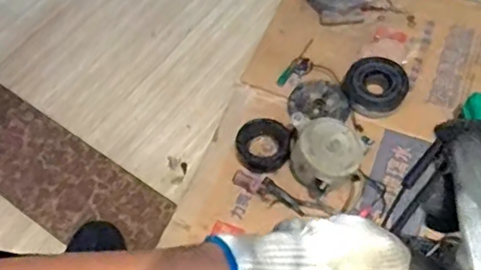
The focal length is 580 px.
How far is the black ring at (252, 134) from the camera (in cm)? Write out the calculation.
Edge pixels: (234, 145), (290, 145)
Physical size: about 9.1 cm
Size in pixels = 290 - 234 = 56 px
Distance = focal length * physical size / size in pixels = 580 * 9.1 / 56 = 94.2 cm
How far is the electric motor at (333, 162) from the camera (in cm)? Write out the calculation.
Edge pixels: (324, 116), (324, 196)
Physical size: about 12.3 cm
Size in pixels = 196 - 116 = 80 px
Distance = focal length * physical size / size in pixels = 580 * 12.3 / 80 = 89.2 cm
